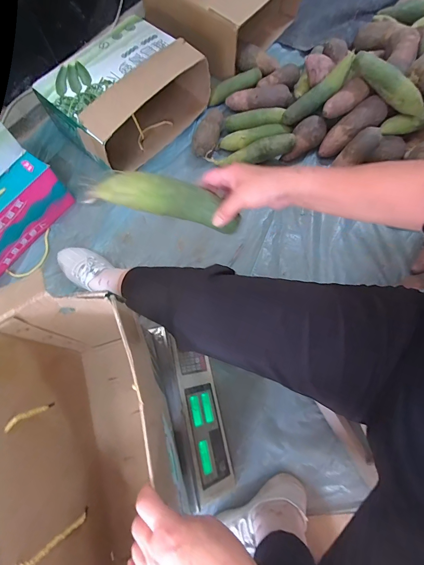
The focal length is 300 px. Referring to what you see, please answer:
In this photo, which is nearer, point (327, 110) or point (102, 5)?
point (327, 110)

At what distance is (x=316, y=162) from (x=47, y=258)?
767 millimetres

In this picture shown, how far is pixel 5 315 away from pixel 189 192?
27.4 cm

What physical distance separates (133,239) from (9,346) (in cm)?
46.6

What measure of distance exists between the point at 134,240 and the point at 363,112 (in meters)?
0.674

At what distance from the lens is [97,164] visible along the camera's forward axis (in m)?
0.829

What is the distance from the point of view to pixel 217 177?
16.69 inches

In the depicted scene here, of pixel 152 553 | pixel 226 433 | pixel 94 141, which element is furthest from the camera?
pixel 94 141

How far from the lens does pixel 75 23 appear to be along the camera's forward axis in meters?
0.881

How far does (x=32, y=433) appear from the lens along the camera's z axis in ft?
1.286

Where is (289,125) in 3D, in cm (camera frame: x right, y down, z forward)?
(21.2, -43.2, 83.3)

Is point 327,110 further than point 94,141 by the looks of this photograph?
Yes

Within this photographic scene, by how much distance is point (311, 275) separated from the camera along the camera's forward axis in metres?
0.759

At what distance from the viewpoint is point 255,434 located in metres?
0.646

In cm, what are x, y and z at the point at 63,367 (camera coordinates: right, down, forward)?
(-24.9, 14.2, 50.7)

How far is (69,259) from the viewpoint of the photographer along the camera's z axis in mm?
715

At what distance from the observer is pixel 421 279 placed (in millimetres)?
693

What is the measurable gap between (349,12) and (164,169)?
33.35 inches

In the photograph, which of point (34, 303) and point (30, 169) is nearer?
point (34, 303)

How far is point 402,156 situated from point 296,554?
2.972 feet

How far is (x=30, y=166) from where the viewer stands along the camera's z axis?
68.7 cm

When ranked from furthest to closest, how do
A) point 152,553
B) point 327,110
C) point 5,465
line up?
point 327,110 → point 5,465 → point 152,553

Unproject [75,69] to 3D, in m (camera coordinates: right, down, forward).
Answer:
(-0.344, -0.537, 0.763)
